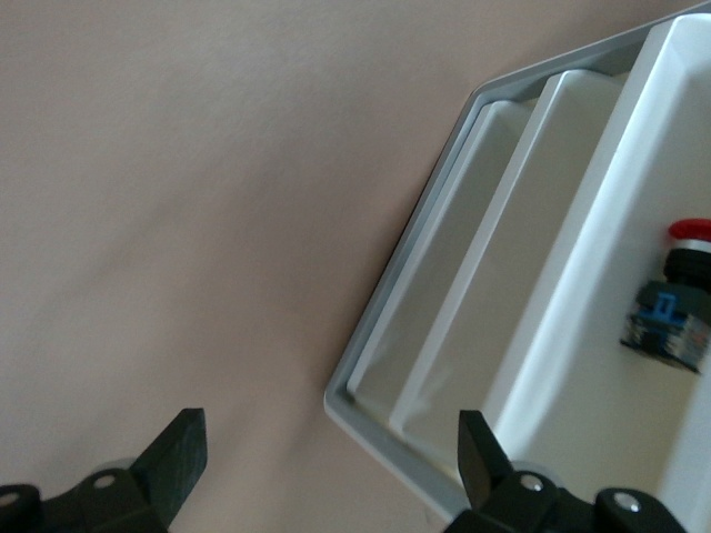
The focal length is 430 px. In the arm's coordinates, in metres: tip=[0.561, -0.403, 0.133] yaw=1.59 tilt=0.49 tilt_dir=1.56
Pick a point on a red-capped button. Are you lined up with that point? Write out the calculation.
Red-capped button: pixel (690, 228)
Going straight down, the gripper lands at: (243, 347)
Error right in the picture ≈ 0.199 m
Error up in the picture ≈ 0.075 m
Picture right, in the arm's axes = (cos(yaw), sin(yaw)) = (cos(1.59), sin(1.59)) = (-0.019, 1.000)
Picture up, in the arm's axes = (-sin(yaw), cos(yaw)) = (-1.000, -0.019)
Move = error right · picture right + error up · picture up = 0.199 · (-0.019, 1.000) + 0.075 · (-1.000, -0.019) = (-0.079, 0.198) m
Target = tip + move = (0.561, -0.403) + (-0.079, 0.198) = (0.482, -0.205) m
Length of the move = √((-0.079)² + 0.198²) = 0.213 m
Lined up (within 0.02 m)? 0.213 ≥ 0.02, so no
